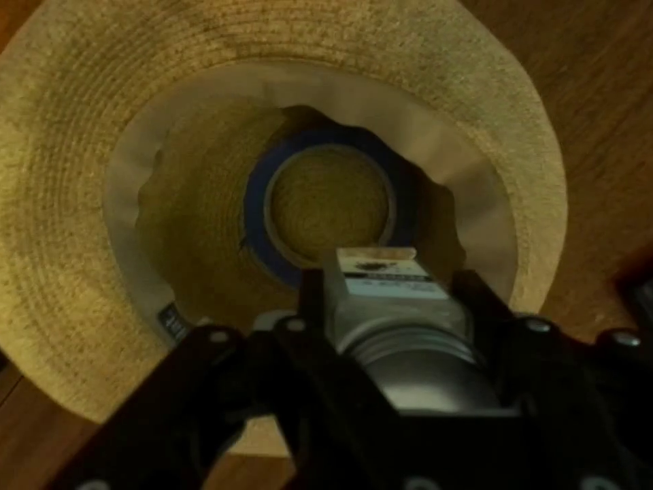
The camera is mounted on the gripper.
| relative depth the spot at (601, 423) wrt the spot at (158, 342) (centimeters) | -14.9 |
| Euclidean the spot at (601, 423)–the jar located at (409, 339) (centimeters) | 5.0 |
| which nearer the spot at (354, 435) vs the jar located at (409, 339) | spot at (354, 435) |
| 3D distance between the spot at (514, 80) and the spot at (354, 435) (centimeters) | 20.7 |
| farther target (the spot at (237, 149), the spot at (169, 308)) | spot at (237, 149) |
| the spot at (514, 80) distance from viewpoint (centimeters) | 23.8 |
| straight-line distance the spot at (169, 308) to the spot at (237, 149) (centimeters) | 12.0 |
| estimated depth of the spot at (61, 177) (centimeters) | 21.3 |
